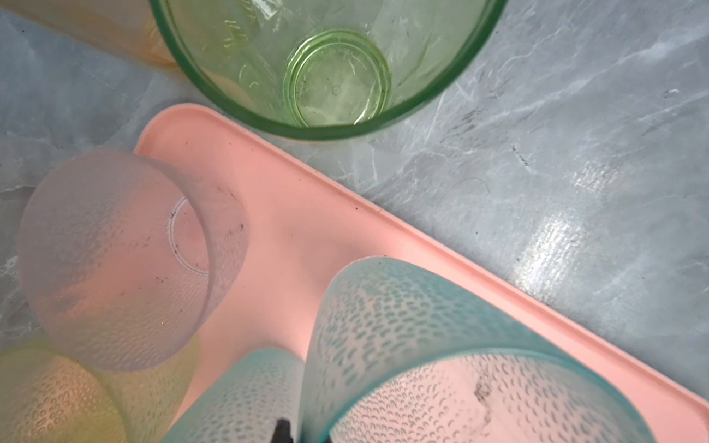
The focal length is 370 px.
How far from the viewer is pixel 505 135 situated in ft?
0.736

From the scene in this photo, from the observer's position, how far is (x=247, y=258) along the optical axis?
0.728 feet

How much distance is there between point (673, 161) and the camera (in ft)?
0.747

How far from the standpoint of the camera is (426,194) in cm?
22.6

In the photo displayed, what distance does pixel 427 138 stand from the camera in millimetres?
223

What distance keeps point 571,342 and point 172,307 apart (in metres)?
0.221

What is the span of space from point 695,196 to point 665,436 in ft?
0.425

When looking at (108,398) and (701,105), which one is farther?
(701,105)

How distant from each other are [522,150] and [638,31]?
8.0 centimetres

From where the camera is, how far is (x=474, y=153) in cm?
22.5

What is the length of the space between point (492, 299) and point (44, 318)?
0.222 m

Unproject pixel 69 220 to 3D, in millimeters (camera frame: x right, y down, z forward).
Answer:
(-104, -1, 121)

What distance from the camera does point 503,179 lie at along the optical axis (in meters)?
0.226

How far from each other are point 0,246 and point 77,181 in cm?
17.8

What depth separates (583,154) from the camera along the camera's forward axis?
0.226 metres

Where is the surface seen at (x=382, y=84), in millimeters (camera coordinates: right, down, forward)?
(14, -74, 218)

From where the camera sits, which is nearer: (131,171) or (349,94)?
(131,171)

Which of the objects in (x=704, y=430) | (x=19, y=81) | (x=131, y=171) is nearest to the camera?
(x=131, y=171)

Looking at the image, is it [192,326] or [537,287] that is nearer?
[192,326]

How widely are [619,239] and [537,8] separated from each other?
128 mm

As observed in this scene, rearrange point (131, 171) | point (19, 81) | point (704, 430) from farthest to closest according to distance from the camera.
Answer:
1. point (704, 430)
2. point (19, 81)
3. point (131, 171)

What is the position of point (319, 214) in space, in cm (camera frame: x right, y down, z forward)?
(-2.3, -0.4, 22.1)

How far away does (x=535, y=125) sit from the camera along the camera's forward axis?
0.736ft
